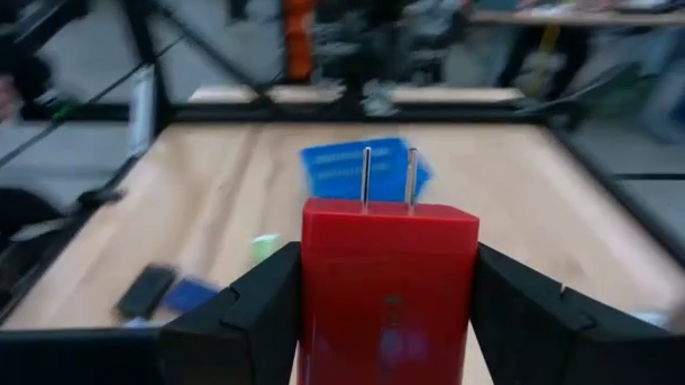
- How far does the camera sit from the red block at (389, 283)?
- 3 inches.
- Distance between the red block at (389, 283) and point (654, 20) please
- 105 inches.
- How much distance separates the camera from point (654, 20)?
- 76 inches.
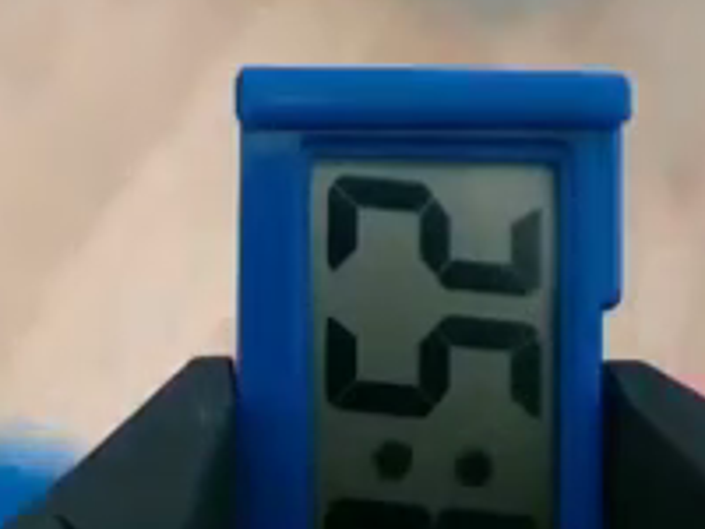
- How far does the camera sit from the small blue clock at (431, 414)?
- 4 inches.
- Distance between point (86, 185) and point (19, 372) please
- 3 inches.
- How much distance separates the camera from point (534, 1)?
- 20 inches.
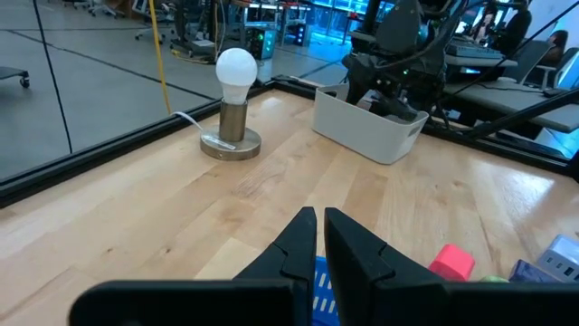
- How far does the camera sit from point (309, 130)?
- 24 inches.
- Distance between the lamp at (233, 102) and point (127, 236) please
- 9 inches.
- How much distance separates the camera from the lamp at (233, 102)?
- 17 inches.
